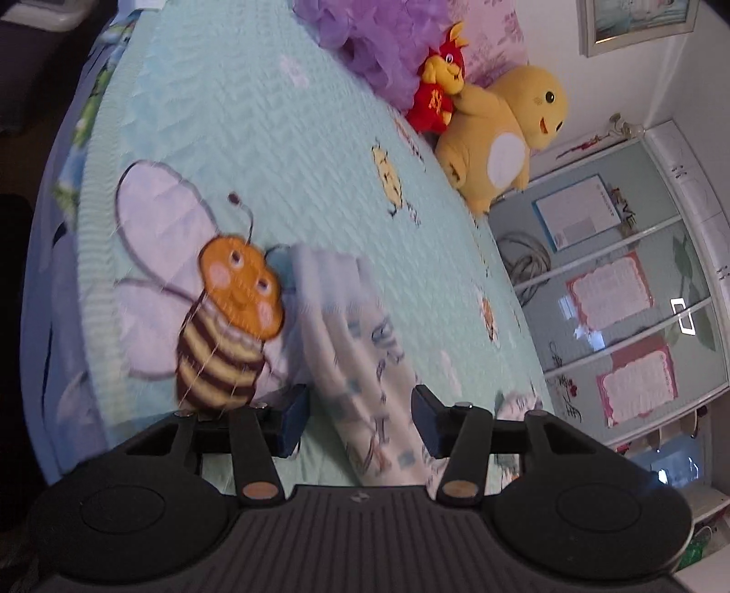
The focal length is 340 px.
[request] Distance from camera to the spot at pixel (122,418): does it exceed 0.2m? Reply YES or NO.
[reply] NO
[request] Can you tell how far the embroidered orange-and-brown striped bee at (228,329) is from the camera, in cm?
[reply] The distance from the camera to the embroidered orange-and-brown striped bee at (228,329) is 13.3cm.
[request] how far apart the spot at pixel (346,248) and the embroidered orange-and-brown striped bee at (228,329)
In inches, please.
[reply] From the spot at pixel (346,248) to the embroidered orange-and-brown striped bee at (228,329) it is 5.4in.
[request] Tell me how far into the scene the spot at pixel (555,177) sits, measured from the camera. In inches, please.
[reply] From where the picture was taken, the spot at pixel (555,177) is about 80.0in away.
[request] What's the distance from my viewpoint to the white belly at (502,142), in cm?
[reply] The white belly at (502,142) sits 92.6cm from the camera.
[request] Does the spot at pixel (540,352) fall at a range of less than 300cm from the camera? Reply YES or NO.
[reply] YES
